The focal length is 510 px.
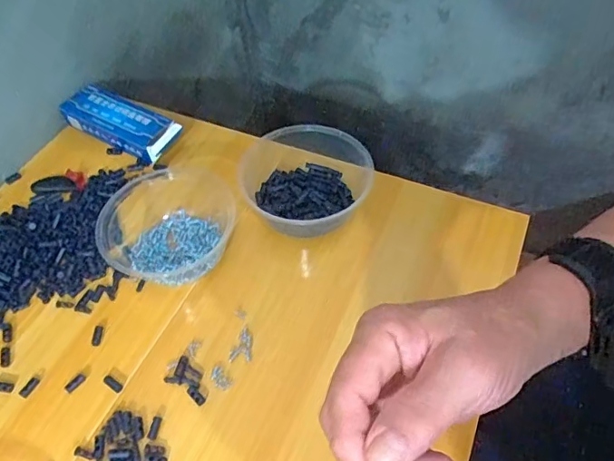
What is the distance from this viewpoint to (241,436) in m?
0.426

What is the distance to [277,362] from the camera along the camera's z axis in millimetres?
464

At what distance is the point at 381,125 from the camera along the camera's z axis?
1.032m

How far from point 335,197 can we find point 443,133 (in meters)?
0.524

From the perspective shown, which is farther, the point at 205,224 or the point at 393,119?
the point at 393,119

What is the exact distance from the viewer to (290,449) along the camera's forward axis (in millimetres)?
421

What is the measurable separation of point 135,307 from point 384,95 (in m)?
0.658

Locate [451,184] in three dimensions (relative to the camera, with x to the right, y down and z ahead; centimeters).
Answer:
(30.8, -9.8, 108.3)

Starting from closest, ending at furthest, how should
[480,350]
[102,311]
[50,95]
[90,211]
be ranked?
[480,350]
[102,311]
[90,211]
[50,95]

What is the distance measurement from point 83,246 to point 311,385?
28.3 cm

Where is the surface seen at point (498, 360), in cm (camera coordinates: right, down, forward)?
(8.7, 5.9, 23.0)

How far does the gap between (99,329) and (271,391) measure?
177 millimetres

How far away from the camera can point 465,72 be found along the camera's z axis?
2.773 ft

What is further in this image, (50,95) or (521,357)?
(50,95)

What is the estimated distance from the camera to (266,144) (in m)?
0.617

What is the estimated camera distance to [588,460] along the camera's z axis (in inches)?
15.69

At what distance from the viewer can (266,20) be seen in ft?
2.978

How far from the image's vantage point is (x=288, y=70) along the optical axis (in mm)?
983

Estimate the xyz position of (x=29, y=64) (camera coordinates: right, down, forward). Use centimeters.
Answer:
(-35.3, -21.0, 64.5)

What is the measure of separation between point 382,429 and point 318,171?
392 mm

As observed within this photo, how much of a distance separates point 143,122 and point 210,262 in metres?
0.221

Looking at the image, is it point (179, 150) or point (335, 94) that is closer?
point (179, 150)

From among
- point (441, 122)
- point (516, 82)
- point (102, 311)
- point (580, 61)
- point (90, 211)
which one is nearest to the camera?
point (102, 311)
